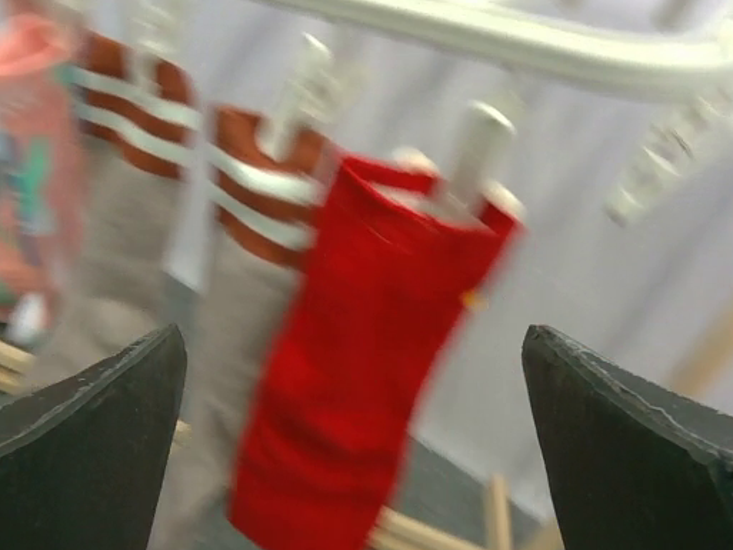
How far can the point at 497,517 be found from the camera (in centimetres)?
62.6

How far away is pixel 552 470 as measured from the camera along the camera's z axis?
0.133 m

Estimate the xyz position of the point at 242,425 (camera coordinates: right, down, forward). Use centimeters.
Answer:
(-6.3, 7.6, 31.2)

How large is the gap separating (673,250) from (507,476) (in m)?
0.308

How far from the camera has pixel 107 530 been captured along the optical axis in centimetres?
10.3

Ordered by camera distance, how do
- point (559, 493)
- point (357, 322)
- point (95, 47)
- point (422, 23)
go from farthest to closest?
point (95, 47), point (357, 322), point (422, 23), point (559, 493)

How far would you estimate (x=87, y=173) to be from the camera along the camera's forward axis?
34.2 cm

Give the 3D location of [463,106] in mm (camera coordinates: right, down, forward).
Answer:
(96, -168, 613)

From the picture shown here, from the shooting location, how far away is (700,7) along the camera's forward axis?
1.711 ft

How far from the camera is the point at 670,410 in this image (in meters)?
0.092

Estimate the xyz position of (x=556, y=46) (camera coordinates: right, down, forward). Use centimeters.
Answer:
(5.8, -6.9, 18.7)

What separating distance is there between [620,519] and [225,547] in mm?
467

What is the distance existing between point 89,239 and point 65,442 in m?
0.284

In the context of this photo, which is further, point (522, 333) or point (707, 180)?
point (522, 333)

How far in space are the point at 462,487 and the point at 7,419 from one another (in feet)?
2.094

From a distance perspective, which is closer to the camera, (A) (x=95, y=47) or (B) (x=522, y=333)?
(A) (x=95, y=47)

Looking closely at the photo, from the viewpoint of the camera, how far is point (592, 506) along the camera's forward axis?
10.7 cm

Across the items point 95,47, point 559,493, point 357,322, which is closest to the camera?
point 559,493

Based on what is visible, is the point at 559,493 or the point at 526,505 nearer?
the point at 559,493

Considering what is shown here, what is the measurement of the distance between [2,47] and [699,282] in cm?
58.2

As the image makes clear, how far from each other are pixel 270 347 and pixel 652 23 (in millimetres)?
463

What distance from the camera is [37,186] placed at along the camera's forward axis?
360 millimetres

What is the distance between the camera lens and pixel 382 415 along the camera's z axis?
0.916 feet
